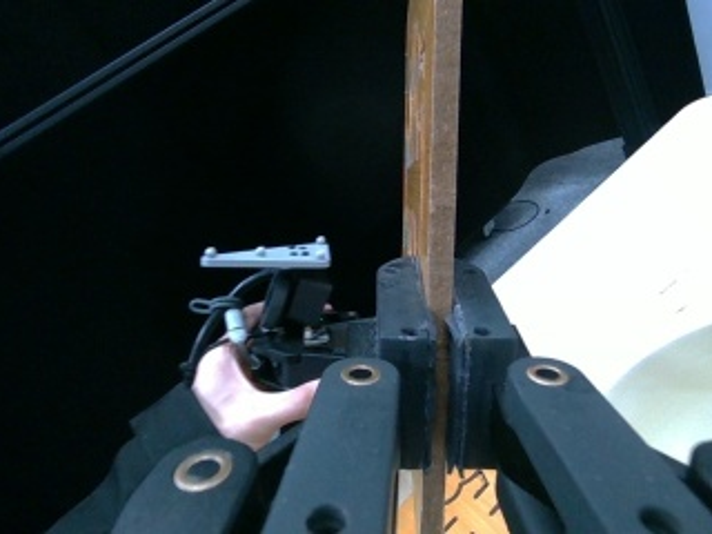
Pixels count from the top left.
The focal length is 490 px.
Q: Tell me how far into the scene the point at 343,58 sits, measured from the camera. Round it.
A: About 121 cm
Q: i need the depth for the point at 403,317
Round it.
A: About 9 cm
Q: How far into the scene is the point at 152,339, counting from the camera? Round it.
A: About 116 cm
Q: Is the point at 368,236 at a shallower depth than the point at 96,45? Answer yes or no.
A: No
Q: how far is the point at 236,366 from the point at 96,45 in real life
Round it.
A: About 97 cm
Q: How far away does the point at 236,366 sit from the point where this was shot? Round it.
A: About 30 cm
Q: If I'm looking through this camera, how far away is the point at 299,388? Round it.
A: About 28 cm
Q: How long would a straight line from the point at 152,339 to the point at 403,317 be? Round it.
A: About 119 cm
